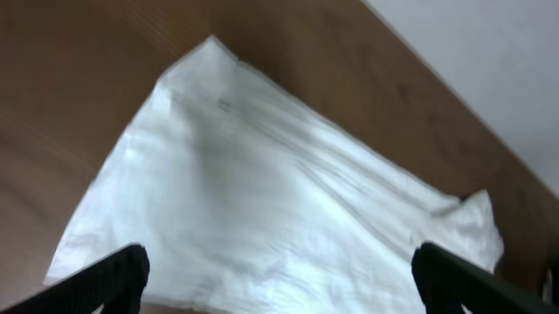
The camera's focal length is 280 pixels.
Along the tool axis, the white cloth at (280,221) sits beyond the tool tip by 25.9 cm.
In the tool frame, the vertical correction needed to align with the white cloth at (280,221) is 19.2 cm down.
